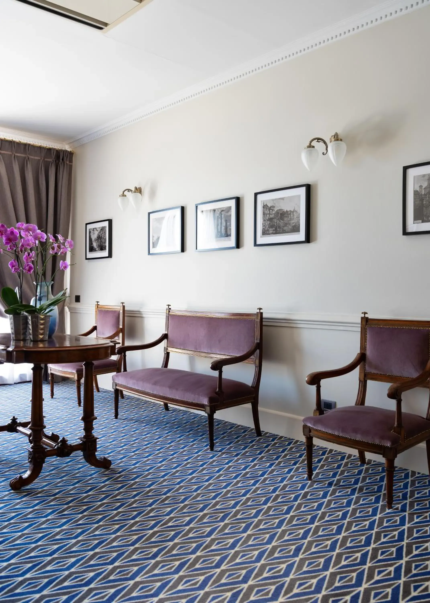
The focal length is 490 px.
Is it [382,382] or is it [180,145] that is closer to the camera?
[382,382]

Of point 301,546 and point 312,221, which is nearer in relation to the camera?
point 301,546

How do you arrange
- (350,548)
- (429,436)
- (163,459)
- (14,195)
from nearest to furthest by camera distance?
(350,548)
(429,436)
(163,459)
(14,195)

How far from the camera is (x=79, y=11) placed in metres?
3.56

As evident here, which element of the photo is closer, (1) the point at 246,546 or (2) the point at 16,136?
(1) the point at 246,546

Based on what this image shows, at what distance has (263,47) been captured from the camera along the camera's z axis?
425 centimetres

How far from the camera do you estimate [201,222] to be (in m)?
5.04

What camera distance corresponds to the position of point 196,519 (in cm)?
275

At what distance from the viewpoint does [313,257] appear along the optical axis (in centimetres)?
410

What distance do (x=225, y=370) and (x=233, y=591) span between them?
2804 mm

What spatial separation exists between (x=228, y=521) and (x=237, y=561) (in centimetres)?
41

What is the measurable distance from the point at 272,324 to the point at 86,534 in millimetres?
2404

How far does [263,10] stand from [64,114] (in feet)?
10.3

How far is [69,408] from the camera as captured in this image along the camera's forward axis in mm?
5270

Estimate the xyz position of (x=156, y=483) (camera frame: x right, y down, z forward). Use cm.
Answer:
(-38, 120, 325)

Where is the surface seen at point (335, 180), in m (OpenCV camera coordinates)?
(0.97, -0.97, 3.96)

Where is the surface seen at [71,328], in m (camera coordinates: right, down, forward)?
(-2.05, 0.38, 7.00)

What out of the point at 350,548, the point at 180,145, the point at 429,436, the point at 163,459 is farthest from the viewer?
the point at 180,145

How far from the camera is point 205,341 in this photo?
4.68 meters

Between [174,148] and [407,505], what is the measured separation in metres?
4.12

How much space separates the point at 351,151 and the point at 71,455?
10.5ft

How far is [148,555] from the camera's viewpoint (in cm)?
237

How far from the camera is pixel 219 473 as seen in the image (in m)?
3.43
